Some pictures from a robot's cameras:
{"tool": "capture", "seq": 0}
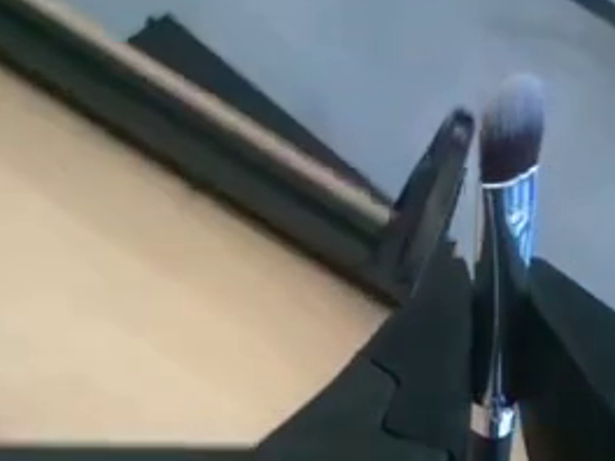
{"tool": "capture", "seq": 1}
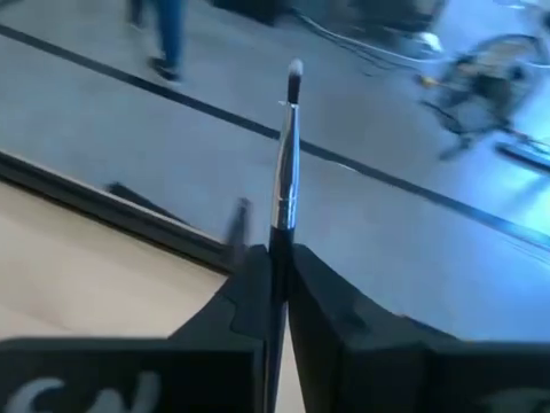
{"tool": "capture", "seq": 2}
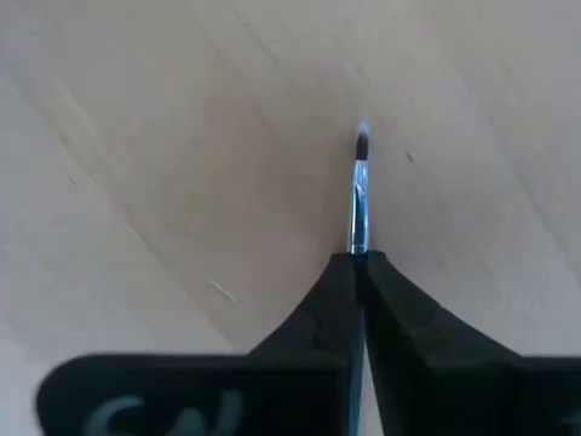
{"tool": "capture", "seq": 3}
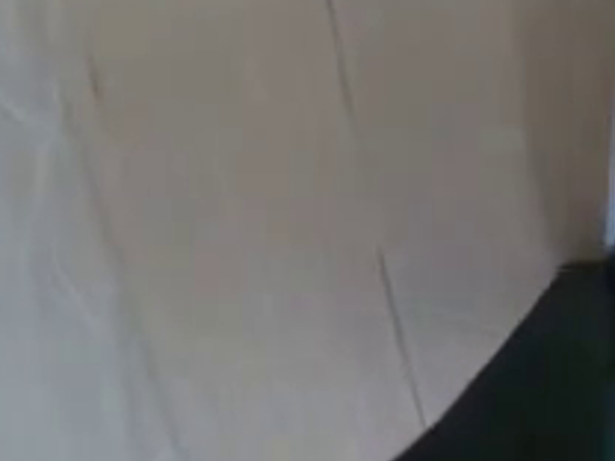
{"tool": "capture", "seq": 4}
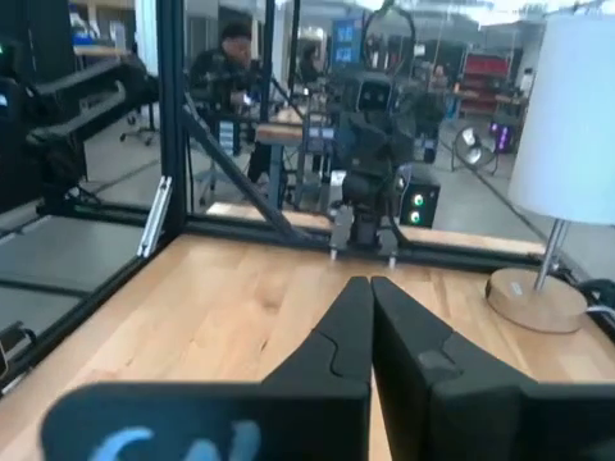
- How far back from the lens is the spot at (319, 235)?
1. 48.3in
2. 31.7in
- 2
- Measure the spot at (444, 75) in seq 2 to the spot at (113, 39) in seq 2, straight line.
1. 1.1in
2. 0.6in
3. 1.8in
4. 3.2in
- 4
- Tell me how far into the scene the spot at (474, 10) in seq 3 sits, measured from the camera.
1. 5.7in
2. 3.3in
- 2
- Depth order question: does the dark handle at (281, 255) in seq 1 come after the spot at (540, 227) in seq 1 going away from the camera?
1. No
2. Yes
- 1
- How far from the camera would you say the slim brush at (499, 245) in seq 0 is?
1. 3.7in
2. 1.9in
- 1
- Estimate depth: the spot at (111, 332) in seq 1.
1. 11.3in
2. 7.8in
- 1
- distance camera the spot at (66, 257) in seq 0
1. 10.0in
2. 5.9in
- 1
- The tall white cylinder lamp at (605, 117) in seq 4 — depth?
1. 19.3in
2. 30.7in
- 1
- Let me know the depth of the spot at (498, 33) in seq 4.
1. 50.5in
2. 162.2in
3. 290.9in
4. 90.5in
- 2
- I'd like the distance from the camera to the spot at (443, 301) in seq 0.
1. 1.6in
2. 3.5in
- 2
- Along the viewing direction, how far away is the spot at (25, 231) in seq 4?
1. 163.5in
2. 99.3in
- 2
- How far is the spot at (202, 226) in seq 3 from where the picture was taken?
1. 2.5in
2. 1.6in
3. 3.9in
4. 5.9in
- 3
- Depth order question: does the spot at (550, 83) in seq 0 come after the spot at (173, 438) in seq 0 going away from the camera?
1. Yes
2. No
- 1
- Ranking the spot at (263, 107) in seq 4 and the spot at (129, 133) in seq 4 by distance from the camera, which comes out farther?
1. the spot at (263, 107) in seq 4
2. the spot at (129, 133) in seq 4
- 2
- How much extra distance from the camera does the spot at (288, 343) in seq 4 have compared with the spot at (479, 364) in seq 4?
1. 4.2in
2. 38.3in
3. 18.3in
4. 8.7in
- 3
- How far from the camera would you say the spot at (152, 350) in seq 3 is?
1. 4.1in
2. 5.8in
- 1
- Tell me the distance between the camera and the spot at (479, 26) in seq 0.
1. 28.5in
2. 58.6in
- 2
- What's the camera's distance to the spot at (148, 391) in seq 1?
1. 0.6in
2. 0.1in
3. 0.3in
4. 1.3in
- 4
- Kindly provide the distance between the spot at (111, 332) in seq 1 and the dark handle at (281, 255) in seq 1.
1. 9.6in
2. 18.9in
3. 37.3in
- 1
